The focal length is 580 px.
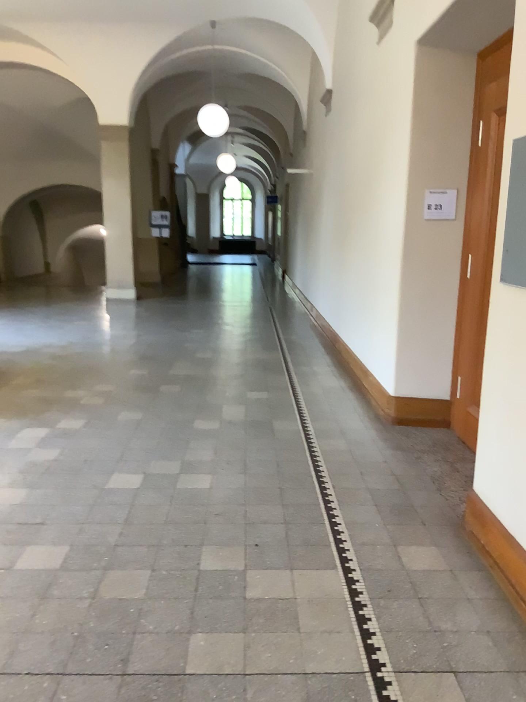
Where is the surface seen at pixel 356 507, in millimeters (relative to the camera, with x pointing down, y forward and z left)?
(863, 3066, -496)

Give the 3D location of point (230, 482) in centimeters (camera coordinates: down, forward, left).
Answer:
(80, 334, 18)

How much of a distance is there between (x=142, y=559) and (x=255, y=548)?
50cm

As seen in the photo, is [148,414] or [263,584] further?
[148,414]

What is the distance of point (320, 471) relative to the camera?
11.5ft

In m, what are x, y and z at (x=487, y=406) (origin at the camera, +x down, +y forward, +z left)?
(0.29, 2.66, -1.03)

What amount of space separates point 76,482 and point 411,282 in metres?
2.66

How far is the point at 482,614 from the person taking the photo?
7.29 feet

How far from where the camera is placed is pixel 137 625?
213 cm

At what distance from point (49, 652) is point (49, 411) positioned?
267cm

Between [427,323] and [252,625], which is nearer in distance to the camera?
[252,625]

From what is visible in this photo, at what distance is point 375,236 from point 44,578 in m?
3.48

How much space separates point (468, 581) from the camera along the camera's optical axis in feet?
7.99

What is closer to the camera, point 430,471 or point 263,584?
point 263,584

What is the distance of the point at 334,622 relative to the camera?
7.09 ft

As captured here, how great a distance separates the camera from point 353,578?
2.44 metres

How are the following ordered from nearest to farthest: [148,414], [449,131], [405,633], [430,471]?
1. [405,633]
2. [430,471]
3. [449,131]
4. [148,414]

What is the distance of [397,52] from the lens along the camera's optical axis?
13.7 ft

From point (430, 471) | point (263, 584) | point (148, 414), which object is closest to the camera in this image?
point (263, 584)

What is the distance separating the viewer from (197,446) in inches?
151

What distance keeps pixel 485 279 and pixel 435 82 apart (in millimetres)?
1427

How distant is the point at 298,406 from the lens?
4652 mm

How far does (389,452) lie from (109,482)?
5.84 feet
